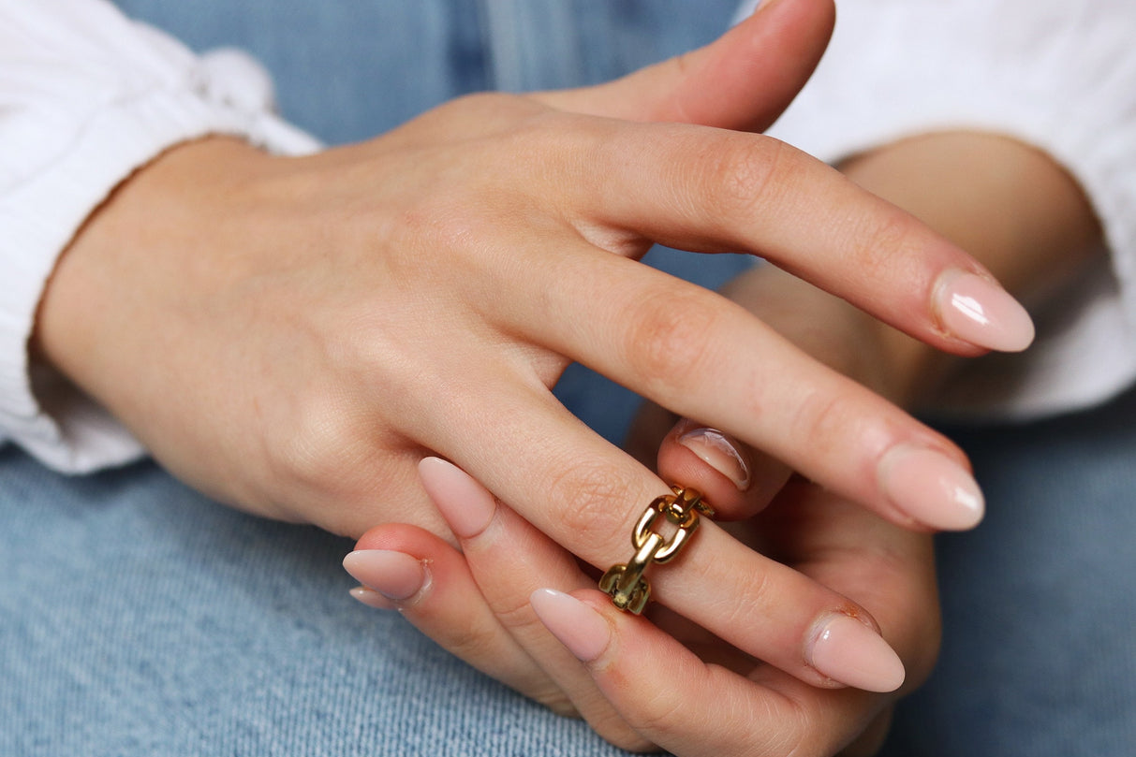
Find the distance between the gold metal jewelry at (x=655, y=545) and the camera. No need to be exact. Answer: It's roughly 19 cm from the lens.
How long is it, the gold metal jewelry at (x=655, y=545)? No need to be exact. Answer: About 2 cm, I think.
